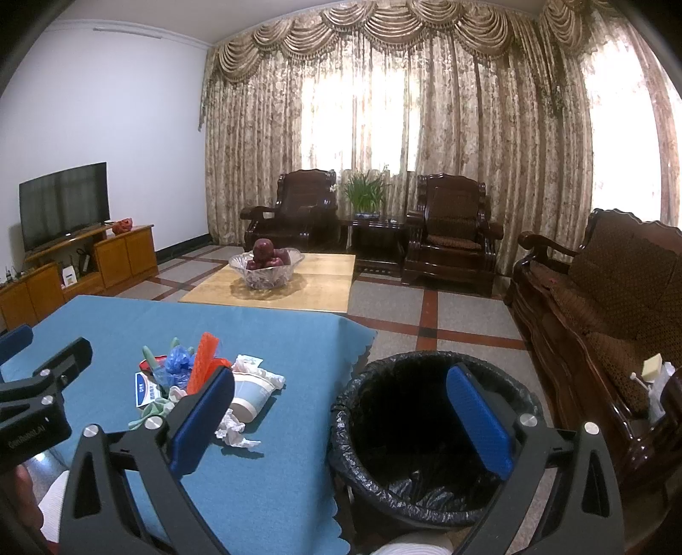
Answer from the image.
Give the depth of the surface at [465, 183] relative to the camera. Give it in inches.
The depth is 90.9 in.
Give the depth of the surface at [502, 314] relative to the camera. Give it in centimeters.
I'd say 169.1 cm.
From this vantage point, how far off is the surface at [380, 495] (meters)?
Somewhere near 0.224 m.
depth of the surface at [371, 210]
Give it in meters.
Somewhere near 2.352 m.
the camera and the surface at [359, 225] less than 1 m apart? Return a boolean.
false
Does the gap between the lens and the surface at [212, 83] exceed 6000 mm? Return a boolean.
false
